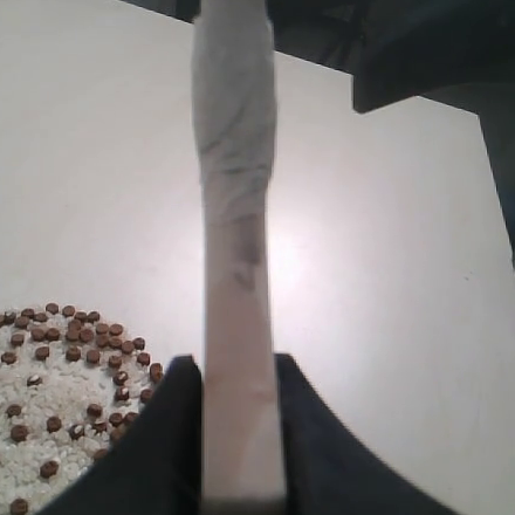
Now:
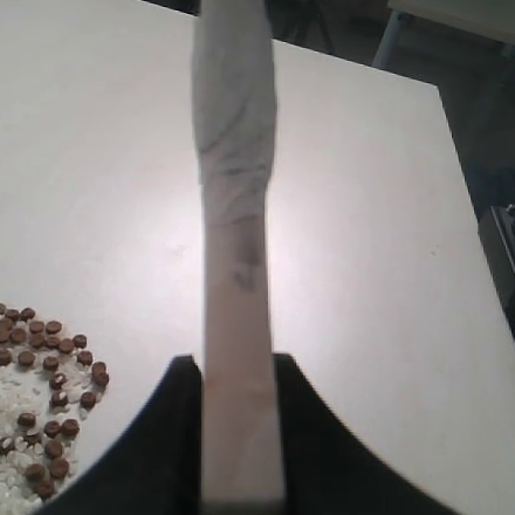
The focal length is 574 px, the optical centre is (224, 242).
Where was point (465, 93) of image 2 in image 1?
[506, 118]
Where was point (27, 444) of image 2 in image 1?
[95, 431]
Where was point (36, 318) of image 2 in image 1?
[101, 321]
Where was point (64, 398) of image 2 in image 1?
[126, 393]
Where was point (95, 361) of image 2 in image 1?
[152, 362]
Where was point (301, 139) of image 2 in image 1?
[342, 164]
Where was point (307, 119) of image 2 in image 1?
[348, 145]
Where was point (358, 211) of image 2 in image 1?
[395, 235]
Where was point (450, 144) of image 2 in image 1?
[487, 173]
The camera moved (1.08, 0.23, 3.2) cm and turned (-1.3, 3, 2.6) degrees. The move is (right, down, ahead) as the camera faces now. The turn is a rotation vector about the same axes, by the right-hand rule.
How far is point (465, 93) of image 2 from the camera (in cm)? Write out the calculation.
Match in image 1: (506, 118)
Lens distortion: small
Corrected for the turn = (506, 118) rotated by (1.3, -3, -2.6) degrees = (465, 96)
Disparity in y = 96 - 93 = 3 px, too small to triangulate
Estimated depth ≈ 232.0 cm
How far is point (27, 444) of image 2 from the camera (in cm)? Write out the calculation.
Match in image 1: (95, 431)
Lens distortion: small
Corrected for the turn = (95, 431) rotated by (1.3, -3, -2.6) degrees = (73, 425)
Disparity in x = 73 - 27 = 46 px
Pixels from centre = 73 - 224 = -151 px
Depth = (focal length · move right - pixels from centre · move ahead) / disparity = (574 · 1.08 - (-151) · 3.2) / 46 = (619.92 - (-483.2)) / 46 = 1103.12 / 46 = 24.0 cm
